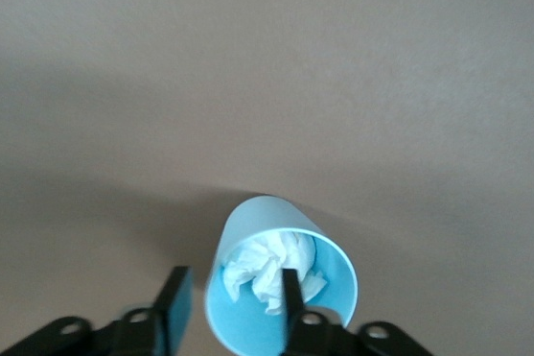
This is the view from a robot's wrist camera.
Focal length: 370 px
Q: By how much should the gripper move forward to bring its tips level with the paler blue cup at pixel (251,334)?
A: Roughly 2.3 cm.
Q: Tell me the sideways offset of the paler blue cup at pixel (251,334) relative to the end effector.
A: Right by 0.7 cm.
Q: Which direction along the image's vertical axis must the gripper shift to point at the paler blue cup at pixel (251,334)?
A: Down.
